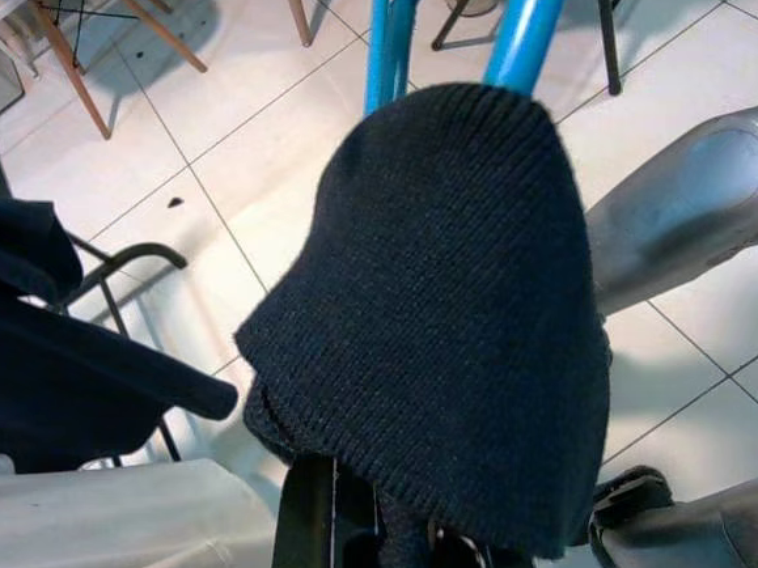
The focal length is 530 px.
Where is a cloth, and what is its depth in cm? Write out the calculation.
Pixel: (447, 317)
Edges: (374, 113), (455, 530)
Apparent span = √((455 − 374)² + (530 − 113)²) = 425 px
True span ≈ 5.9 cm
Depth = focal length × true span / apparent span = 530 × 5.9 / 425 = 7.4 cm
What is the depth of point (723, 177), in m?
0.306
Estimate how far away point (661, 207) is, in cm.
34.5
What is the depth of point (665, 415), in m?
0.814
